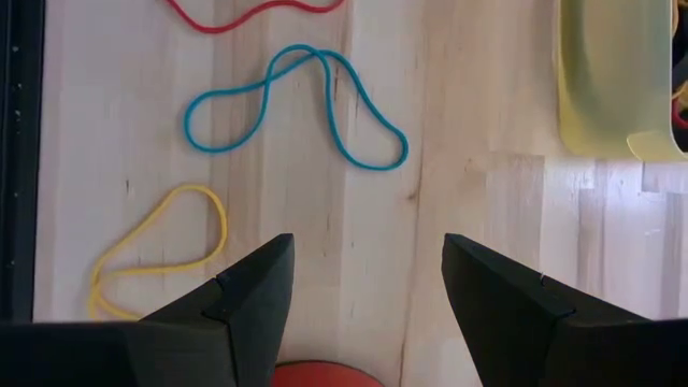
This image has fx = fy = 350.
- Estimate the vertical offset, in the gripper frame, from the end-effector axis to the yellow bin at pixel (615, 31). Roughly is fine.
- up by 7 cm
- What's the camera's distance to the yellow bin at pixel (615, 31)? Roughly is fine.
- around 19 cm
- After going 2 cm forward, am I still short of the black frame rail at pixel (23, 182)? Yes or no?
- yes
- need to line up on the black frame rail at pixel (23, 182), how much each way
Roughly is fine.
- left by 15 cm / up by 1 cm
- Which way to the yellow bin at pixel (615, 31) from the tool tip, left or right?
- right
